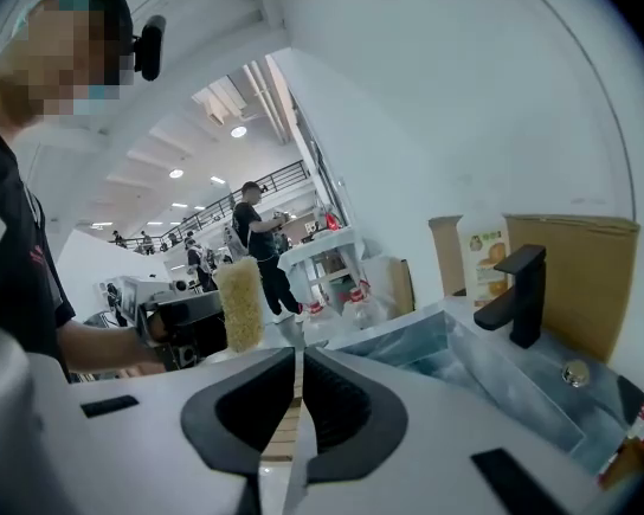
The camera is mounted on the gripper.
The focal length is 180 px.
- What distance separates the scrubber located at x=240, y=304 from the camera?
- Its depth is about 15cm.
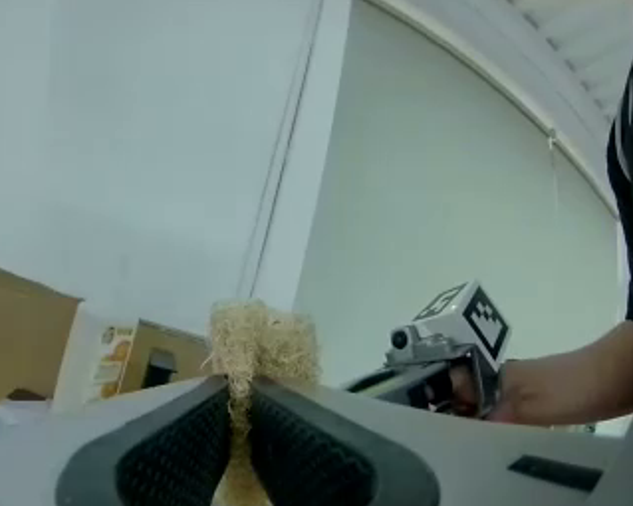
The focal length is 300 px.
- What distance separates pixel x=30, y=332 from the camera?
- Its depth is about 40cm.
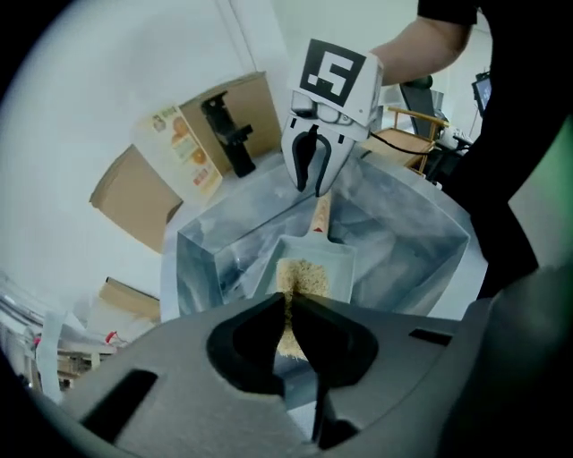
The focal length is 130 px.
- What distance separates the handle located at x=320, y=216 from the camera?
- Its depth is about 28cm.
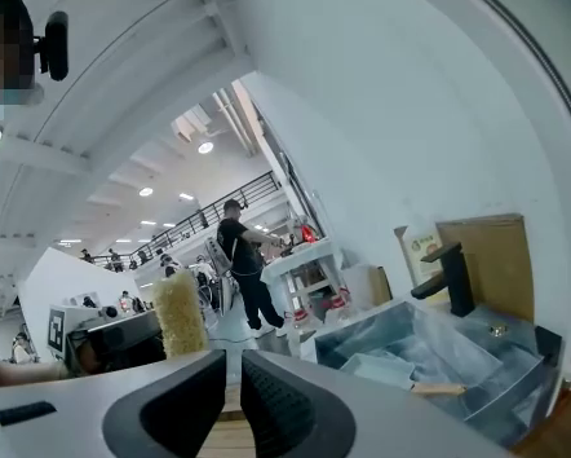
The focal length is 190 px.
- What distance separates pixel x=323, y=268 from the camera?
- Its depth is about 162cm.
